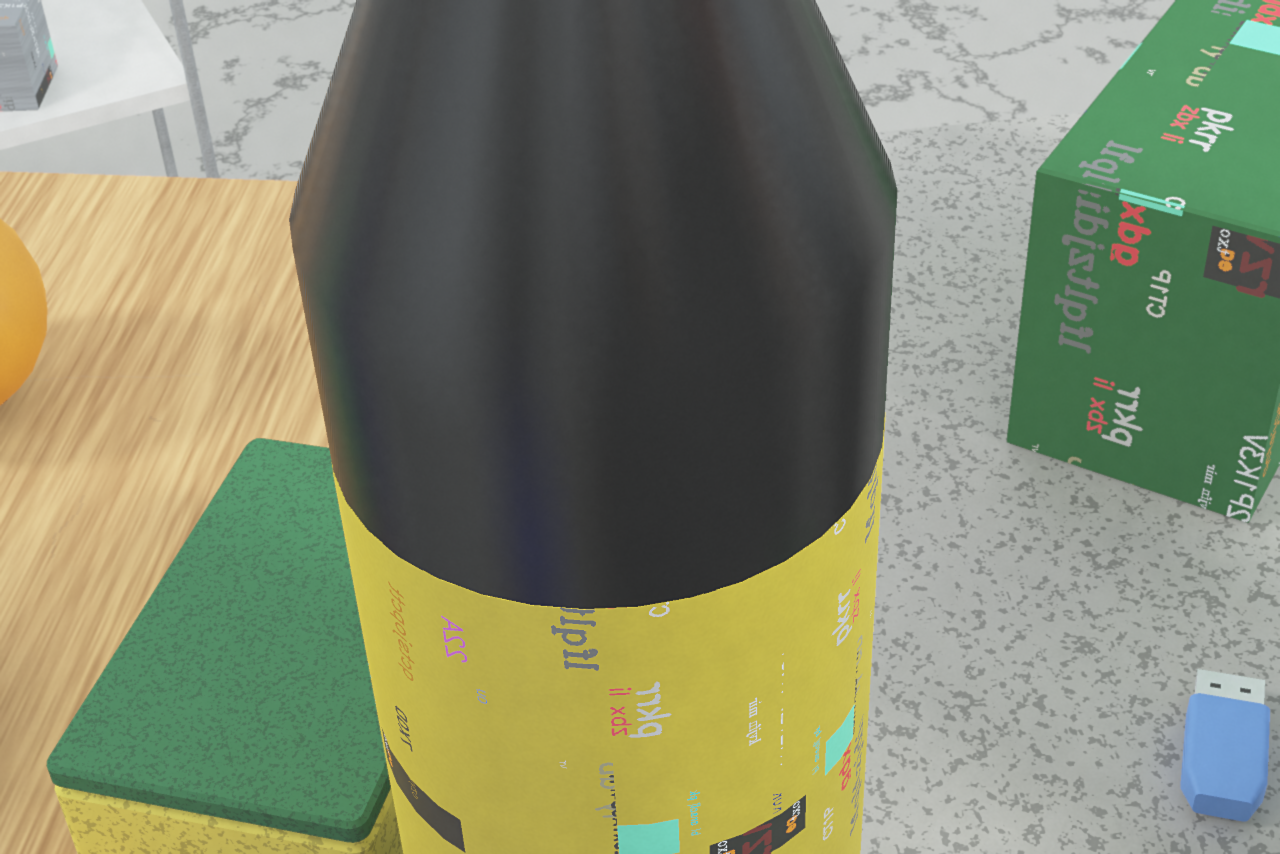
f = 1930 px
Q1. I want to know how far the sponge at (239, 689) is from the camera.
a. 9cm
b. 38cm
c. 19cm
A1. b.

Q2. I want to know how far the plug at (1226, 746) is from the camera.
a. 25cm
b. 99cm
c. 63cm
d. 40cm
A2. d.

Q3. Which of these is closer to the viewer: the point at (705, 767) or the point at (155, 323)?
a. the point at (155, 323)
b. the point at (705, 767)
A3. b.

Q4. How far is the plug at (1226, 746) from the point at (416, 487)?
a. 50cm
b. 10cm
c. 5cm
d. 23cm
A4. d.

Q5. please estimate depth for the point at (1157, 4)
a. 212cm
b. 122cm
A5. a.

Q6. Work out how far the point at (219, 594) is from the camera's viewpoint.
a. 24cm
b. 112cm
c. 40cm
d. 67cm
A6. c.

Q7. distance from camera to the point at (416, 487)?
a. 23cm
b. 16cm
A7. a.

